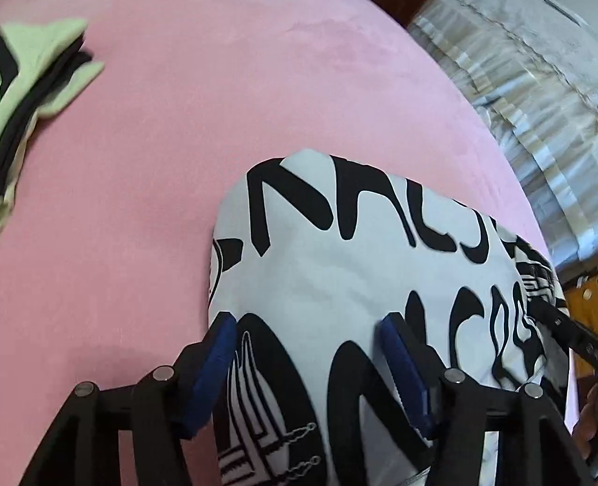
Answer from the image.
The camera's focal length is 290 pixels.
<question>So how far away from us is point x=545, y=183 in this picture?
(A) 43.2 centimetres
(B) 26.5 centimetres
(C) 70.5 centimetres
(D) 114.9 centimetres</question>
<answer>C</answer>
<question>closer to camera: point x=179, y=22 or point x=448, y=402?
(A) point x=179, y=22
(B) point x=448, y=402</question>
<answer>B</answer>
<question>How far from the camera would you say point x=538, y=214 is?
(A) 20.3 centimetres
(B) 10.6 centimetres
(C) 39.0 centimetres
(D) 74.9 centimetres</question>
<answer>D</answer>
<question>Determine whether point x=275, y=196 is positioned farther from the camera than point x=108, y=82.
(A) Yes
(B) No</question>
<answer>B</answer>
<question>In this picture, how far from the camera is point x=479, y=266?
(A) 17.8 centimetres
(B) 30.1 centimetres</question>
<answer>A</answer>
